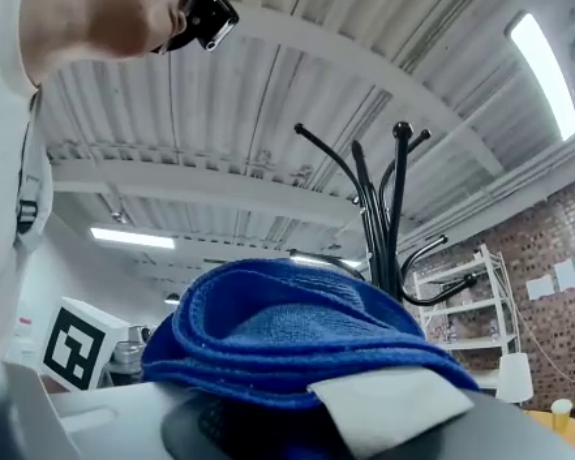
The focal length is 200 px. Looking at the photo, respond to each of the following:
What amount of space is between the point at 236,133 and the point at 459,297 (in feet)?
9.918

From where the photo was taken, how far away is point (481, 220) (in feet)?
5.684

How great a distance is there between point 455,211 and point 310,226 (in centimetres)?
193.2

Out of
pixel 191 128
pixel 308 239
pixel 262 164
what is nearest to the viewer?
pixel 191 128

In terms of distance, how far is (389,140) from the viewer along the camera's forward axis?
5.247 feet

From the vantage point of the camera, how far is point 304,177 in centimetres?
210.7

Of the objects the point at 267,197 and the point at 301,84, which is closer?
the point at 301,84

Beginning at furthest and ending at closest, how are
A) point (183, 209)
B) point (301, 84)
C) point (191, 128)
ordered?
point (183, 209), point (191, 128), point (301, 84)

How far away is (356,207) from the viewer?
236.2 centimetres

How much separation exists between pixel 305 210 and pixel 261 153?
0.733 meters

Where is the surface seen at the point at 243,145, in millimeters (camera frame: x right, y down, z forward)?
(-405, -773, 1771)

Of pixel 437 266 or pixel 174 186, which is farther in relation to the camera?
pixel 437 266

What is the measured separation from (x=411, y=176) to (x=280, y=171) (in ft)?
4.644

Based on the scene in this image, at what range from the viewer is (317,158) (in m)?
1.875

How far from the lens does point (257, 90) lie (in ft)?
4.364

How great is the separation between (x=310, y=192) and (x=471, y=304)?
2034mm

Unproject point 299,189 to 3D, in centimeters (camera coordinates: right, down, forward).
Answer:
(12.7, -45.4, 221.8)

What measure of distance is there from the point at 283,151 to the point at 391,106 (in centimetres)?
99.3

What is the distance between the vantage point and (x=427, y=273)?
240.6cm

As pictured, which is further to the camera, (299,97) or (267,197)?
(267,197)

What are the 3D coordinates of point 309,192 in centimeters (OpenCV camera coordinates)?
(24.7, -43.3, 224.7)

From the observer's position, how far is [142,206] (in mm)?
2505

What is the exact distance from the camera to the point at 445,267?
213.4cm
